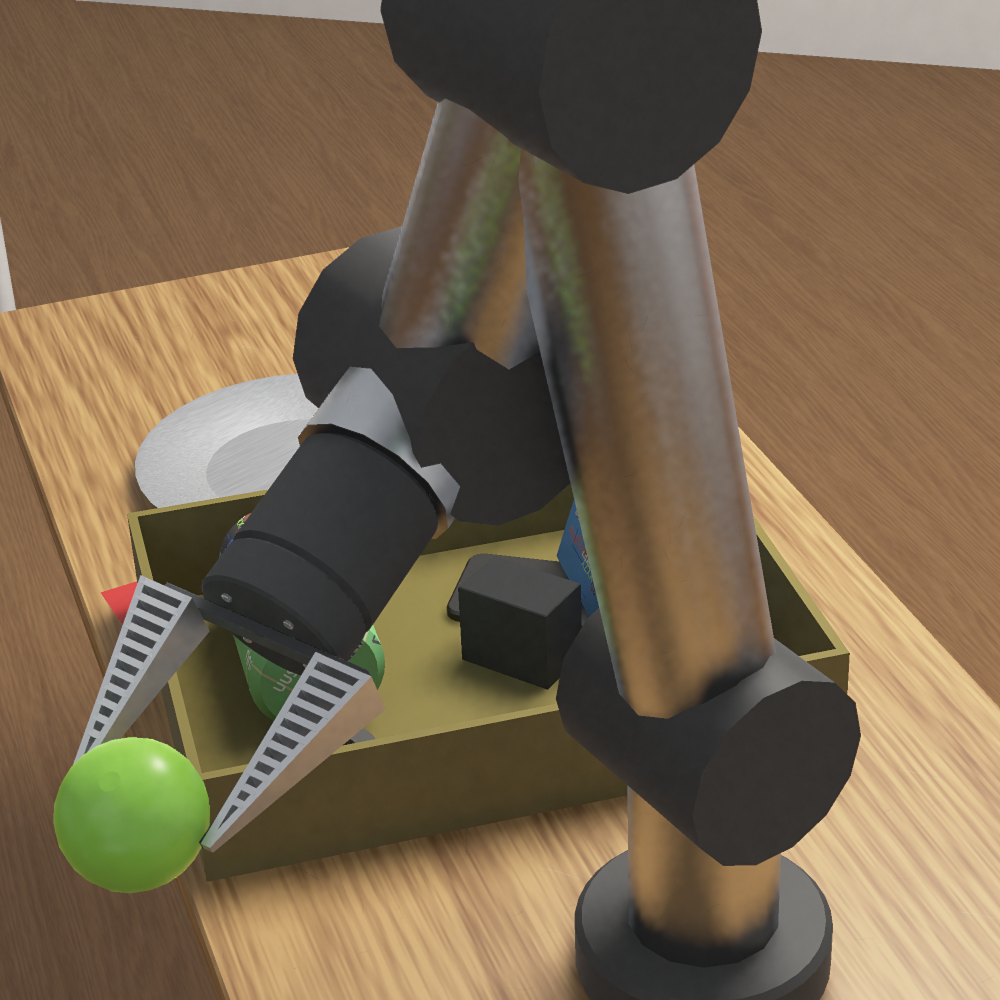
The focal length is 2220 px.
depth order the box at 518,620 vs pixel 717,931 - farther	the box at 518,620
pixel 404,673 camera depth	1464 mm
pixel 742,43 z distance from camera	881 mm
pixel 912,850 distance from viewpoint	1302 mm
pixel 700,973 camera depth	1174 mm
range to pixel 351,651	996 mm
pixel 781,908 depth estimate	1214 mm
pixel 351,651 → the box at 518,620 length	437 mm
